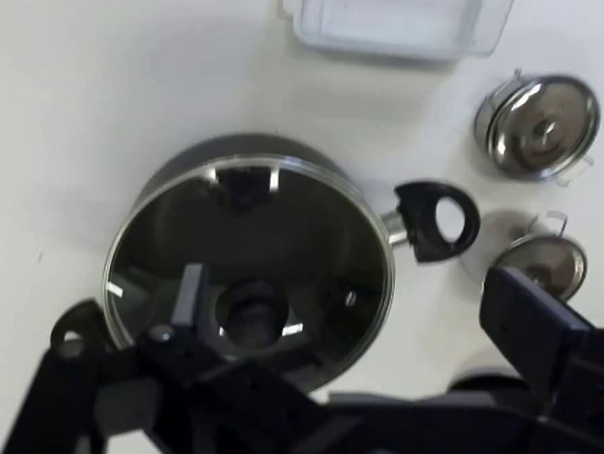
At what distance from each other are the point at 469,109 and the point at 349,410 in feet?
1.459

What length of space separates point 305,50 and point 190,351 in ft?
1.275

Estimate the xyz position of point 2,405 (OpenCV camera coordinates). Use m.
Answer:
(-0.382, 0.228, 0.605)

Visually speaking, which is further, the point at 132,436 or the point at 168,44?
the point at 132,436

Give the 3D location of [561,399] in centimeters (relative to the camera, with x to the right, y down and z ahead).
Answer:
(4.6, 3.1, 9.5)

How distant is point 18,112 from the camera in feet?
1.455

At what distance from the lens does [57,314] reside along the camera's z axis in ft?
1.799

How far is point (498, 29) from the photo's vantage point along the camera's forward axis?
0.450 m

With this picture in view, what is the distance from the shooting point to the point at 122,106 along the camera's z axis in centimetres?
45.2

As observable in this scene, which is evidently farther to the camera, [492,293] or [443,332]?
[443,332]

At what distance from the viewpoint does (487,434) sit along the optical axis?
9.3cm

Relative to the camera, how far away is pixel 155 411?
4.41 inches

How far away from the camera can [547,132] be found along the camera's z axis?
18.49 inches

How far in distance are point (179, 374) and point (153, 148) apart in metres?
0.406

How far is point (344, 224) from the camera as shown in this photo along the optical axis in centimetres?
43.0

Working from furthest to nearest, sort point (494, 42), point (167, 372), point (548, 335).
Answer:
point (494, 42) → point (548, 335) → point (167, 372)
